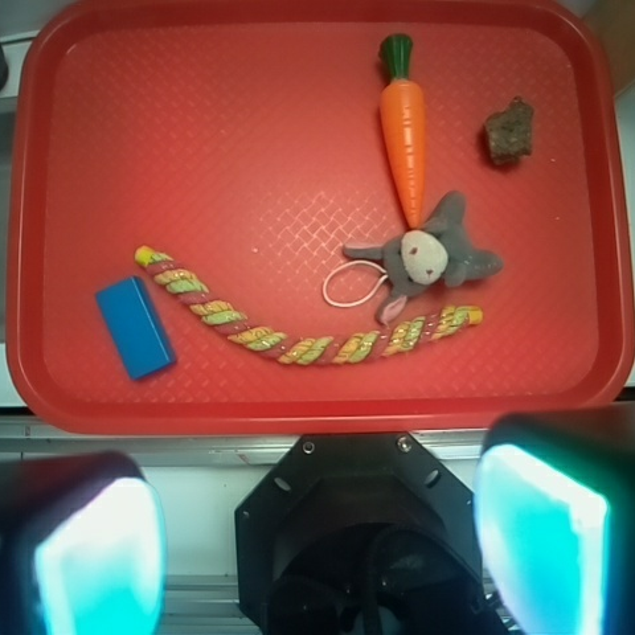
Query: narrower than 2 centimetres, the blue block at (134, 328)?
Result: no
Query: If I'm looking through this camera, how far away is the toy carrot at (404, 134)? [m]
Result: about 0.277 metres
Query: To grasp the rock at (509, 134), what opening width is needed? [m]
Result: about 0.031 metres
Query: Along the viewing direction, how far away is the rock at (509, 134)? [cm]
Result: about 27.4 centimetres
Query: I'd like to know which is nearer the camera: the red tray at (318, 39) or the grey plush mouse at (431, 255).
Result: the grey plush mouse
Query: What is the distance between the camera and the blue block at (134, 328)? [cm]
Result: about 27.8 centimetres
